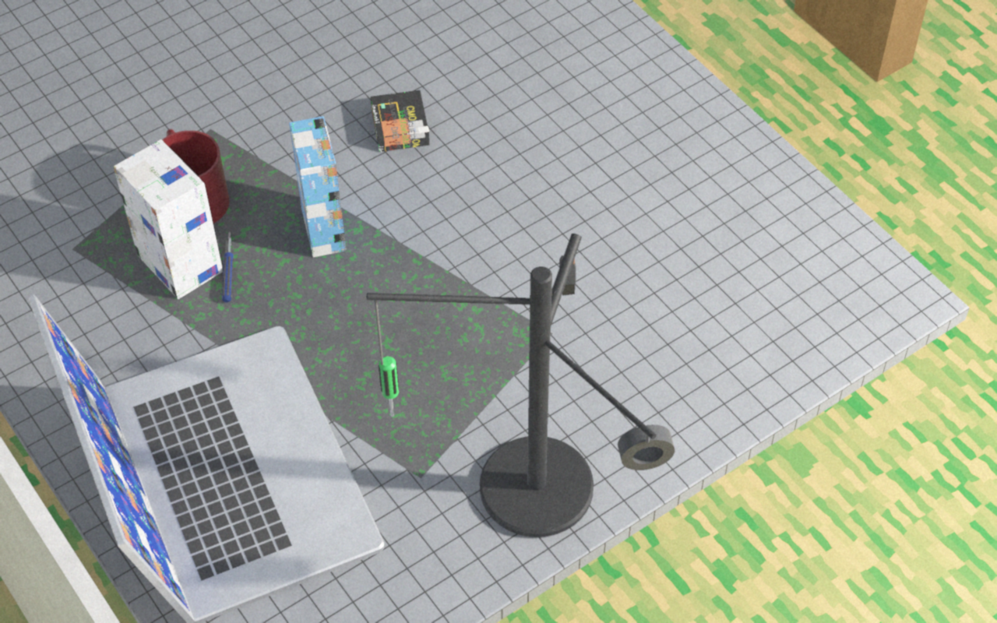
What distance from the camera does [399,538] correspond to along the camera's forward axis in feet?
6.749

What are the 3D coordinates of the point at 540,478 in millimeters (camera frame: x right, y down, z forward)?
(49, 196, 2058)

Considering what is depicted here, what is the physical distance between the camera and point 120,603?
304.5cm

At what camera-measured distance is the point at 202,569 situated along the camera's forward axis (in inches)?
79.49

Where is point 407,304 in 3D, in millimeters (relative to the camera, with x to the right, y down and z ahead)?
(-117, -10, 2264)

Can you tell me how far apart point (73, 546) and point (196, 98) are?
39.74 inches

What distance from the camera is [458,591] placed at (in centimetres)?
201.5

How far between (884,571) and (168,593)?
156.4cm

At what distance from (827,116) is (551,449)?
1.829 meters

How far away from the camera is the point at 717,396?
2175 millimetres

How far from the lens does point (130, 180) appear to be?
7.082ft

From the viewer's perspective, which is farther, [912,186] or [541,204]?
[912,186]

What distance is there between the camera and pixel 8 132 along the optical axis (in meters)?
2.448

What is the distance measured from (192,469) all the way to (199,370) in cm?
14.5

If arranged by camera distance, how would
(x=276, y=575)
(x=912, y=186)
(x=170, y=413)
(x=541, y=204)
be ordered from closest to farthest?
(x=276, y=575) < (x=170, y=413) < (x=541, y=204) < (x=912, y=186)

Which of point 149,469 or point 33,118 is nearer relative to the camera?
point 149,469

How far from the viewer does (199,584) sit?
2009mm
